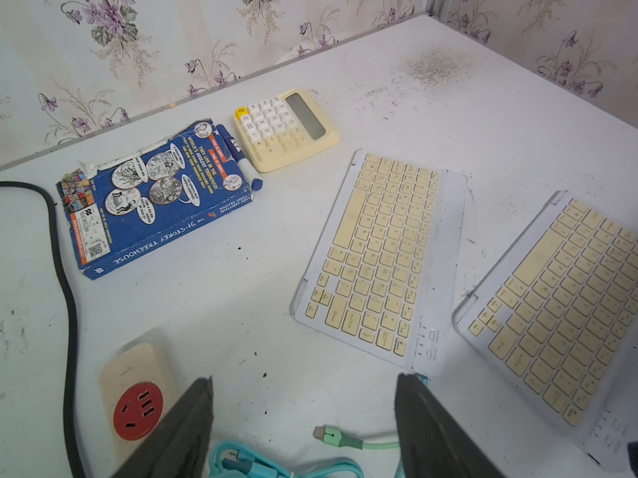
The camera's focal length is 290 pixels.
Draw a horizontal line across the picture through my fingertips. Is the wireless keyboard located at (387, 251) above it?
Yes.
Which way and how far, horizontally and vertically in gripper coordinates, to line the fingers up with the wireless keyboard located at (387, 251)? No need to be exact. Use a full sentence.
The gripper should go 88 millimeters to the right and 83 millimeters down.
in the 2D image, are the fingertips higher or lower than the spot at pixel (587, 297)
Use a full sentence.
In the 2D image, the fingertips appear lower than the spot at pixel (587, 297).
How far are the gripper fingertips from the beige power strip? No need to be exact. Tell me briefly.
approx 208 millimeters
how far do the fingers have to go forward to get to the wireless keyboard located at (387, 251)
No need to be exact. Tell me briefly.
Estimated 216 millimeters.
